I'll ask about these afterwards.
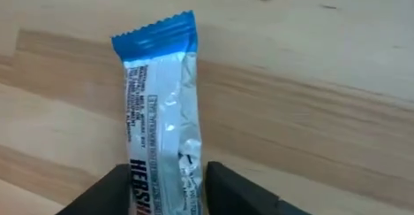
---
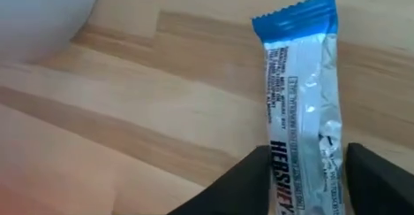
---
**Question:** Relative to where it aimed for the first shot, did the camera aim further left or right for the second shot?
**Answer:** left

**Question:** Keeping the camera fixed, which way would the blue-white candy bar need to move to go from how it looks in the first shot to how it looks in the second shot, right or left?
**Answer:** right

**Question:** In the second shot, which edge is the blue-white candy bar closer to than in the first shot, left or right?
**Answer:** right

